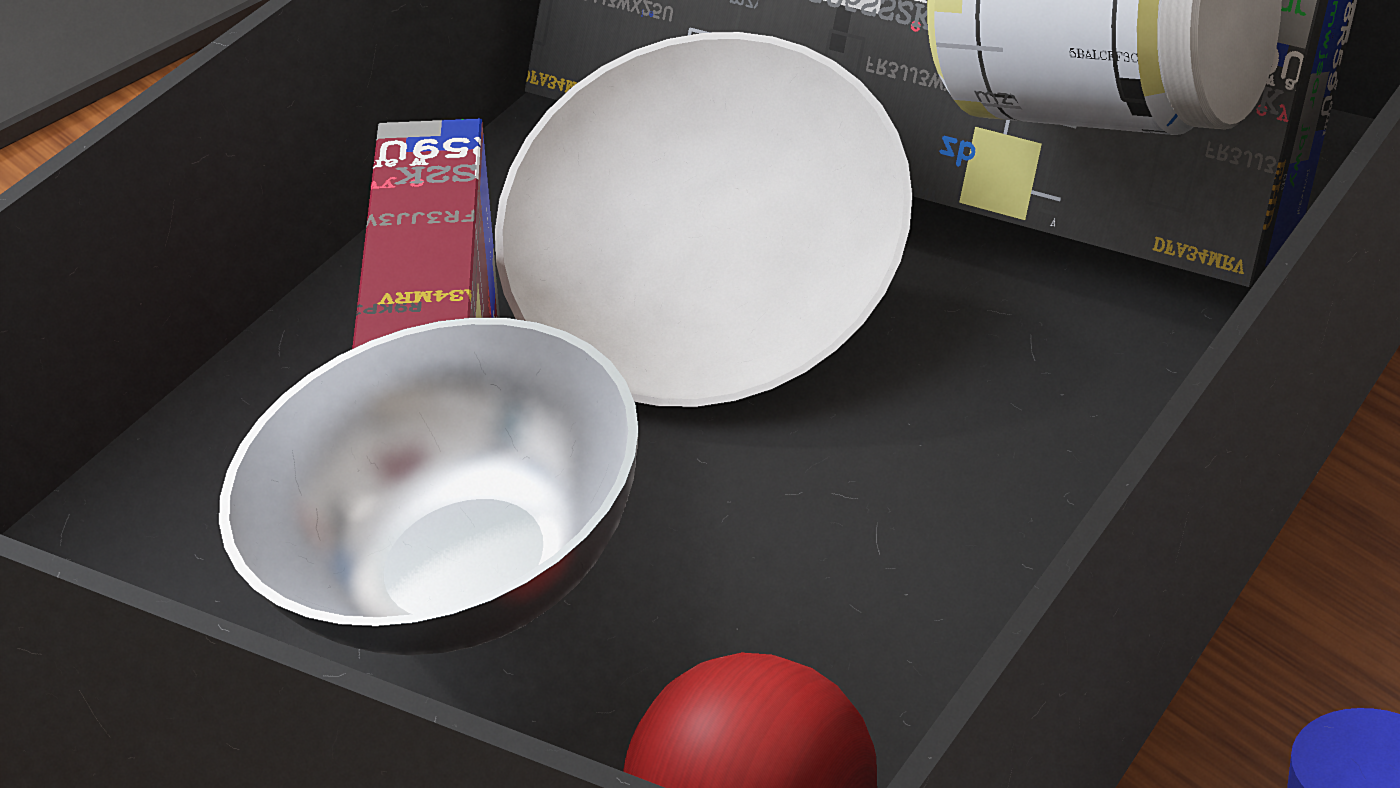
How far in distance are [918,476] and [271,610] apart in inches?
9.11

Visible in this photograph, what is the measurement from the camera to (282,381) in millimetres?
1082

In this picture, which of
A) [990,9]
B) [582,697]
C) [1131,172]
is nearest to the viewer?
[582,697]

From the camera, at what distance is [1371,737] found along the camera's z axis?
2.759ft

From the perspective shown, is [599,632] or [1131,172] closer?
[599,632]

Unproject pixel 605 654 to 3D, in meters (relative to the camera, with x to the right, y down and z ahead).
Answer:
(-0.031, 0.086, 0.951)

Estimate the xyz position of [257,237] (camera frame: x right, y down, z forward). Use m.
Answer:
(-0.169, -0.060, 1.101)

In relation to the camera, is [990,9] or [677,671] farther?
[990,9]

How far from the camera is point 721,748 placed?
810mm

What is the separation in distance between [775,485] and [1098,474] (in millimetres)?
114

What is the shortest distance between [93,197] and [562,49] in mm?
253

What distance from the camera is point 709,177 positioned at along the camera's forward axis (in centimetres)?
111.6

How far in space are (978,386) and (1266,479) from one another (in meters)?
0.140

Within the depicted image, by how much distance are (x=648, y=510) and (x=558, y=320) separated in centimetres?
10.7

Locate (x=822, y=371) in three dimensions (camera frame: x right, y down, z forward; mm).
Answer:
(46, -8, 1075)

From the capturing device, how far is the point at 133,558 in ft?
3.280

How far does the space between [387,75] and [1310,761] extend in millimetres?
494

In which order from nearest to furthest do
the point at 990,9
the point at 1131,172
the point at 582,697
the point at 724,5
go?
the point at 582,697 → the point at 990,9 → the point at 1131,172 → the point at 724,5

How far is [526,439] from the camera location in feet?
2.978

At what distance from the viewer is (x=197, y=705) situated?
0.808 m

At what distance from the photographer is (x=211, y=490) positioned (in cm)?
102.9

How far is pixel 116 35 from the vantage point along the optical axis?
1.287 meters
